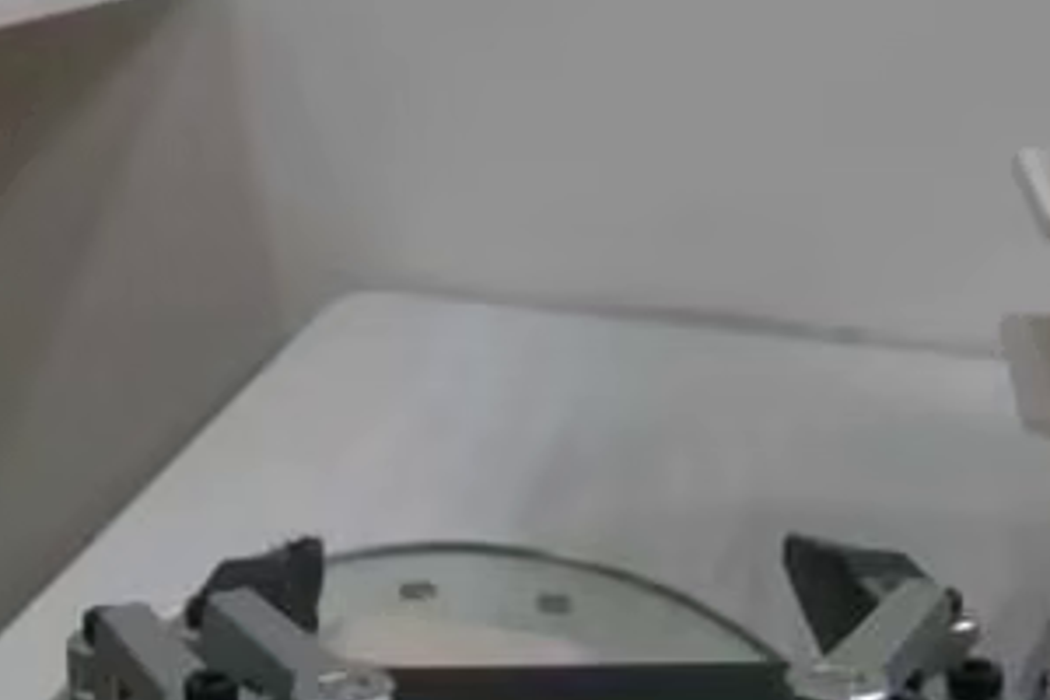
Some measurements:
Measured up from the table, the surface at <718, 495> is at 0.000 m.
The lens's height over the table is 0.290 m.
